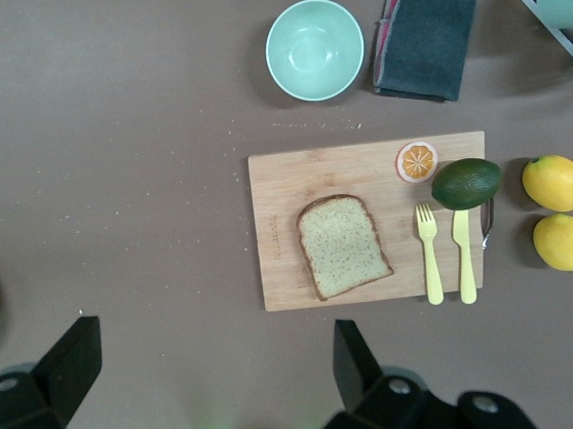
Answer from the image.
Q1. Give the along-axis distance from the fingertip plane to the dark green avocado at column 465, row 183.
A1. 33.7 cm

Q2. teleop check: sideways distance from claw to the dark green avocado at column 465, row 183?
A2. 29.0 cm to the right

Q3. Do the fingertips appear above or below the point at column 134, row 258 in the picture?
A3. below

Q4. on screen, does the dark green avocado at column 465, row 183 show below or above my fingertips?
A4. above

